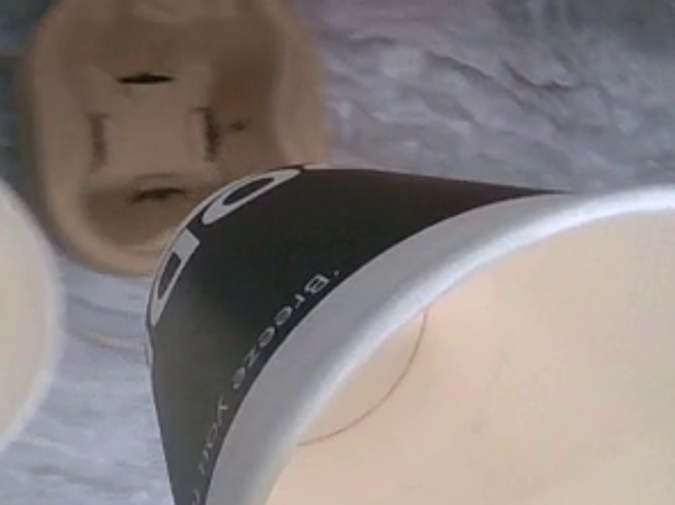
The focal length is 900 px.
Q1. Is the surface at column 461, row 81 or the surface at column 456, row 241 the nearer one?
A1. the surface at column 456, row 241

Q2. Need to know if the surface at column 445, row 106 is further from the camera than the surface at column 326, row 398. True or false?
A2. true

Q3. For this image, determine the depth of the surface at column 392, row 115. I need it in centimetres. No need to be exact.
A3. approximately 42 centimetres

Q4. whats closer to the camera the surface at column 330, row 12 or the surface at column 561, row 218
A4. the surface at column 561, row 218

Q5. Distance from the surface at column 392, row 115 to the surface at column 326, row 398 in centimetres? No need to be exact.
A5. approximately 35 centimetres

